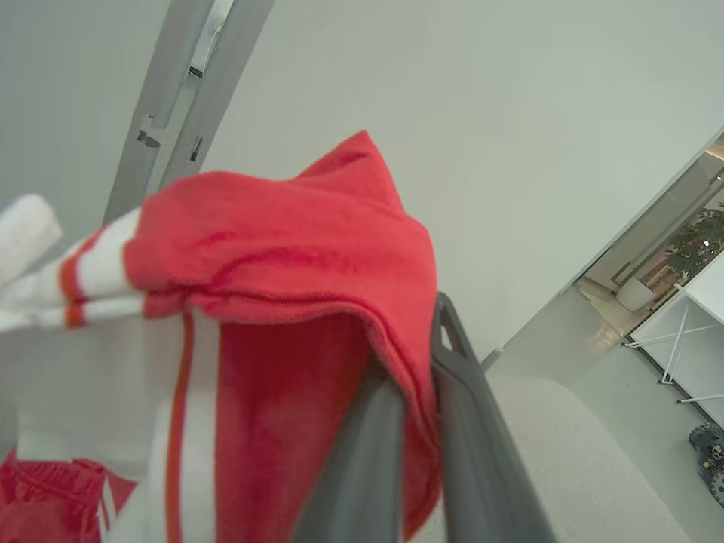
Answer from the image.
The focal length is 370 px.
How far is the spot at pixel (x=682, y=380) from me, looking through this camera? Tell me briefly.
2.826 m or so.
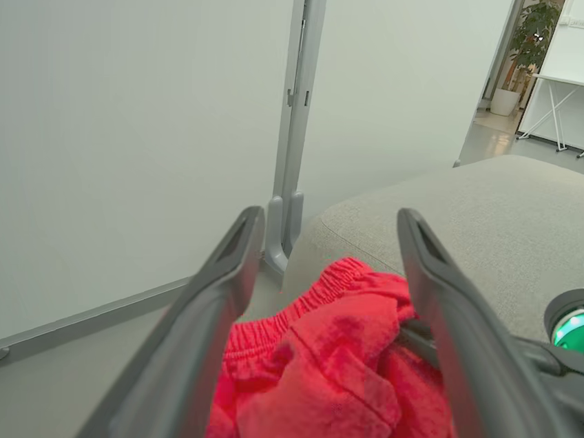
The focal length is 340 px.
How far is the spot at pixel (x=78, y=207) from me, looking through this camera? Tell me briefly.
0.572 m or so.
